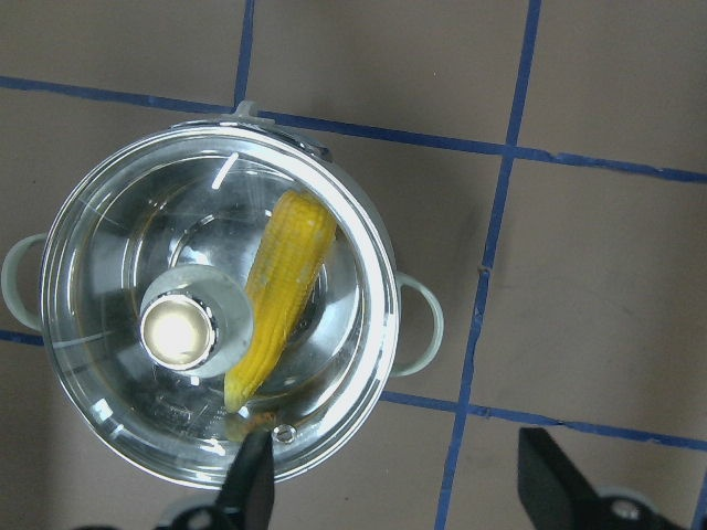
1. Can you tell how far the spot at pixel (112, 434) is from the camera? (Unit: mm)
The range from the camera to the spot at pixel (112, 434) is 357 mm.
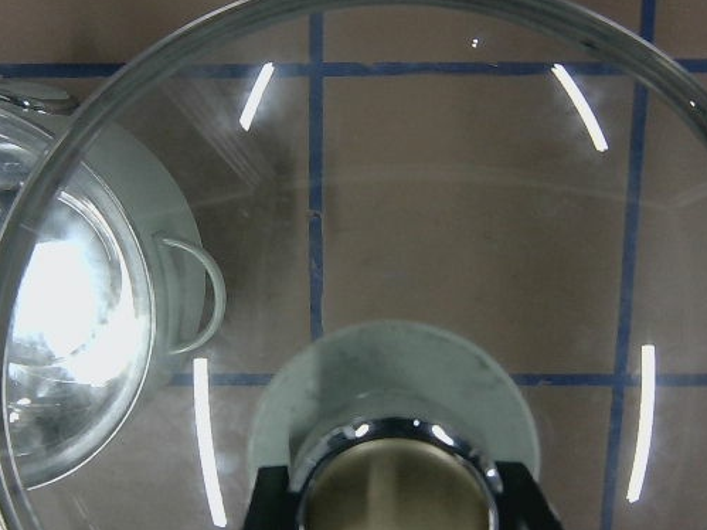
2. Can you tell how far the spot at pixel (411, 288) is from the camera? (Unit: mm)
The range from the camera to the spot at pixel (411, 288) is 506 mm.
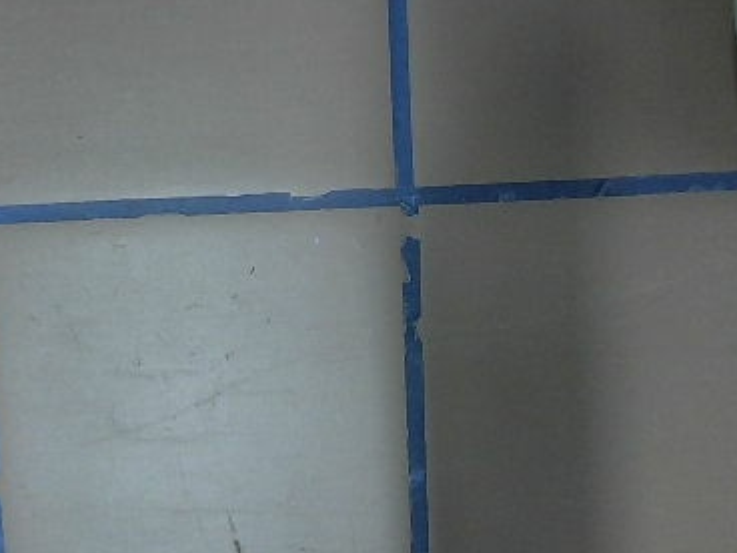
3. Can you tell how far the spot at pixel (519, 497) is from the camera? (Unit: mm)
The range from the camera to the spot at pixel (519, 497) is 525 mm.
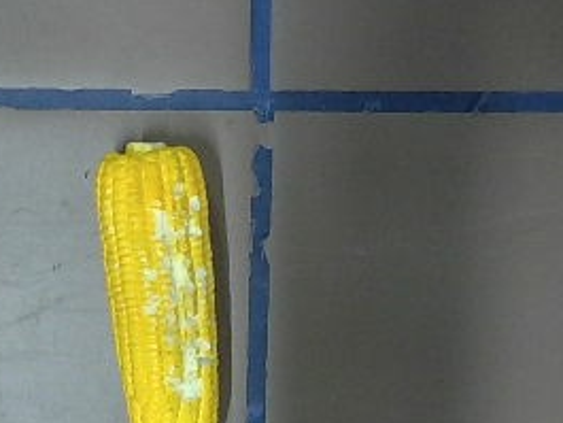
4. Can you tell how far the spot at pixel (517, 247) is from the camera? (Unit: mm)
The range from the camera to the spot at pixel (517, 247) is 497 mm.
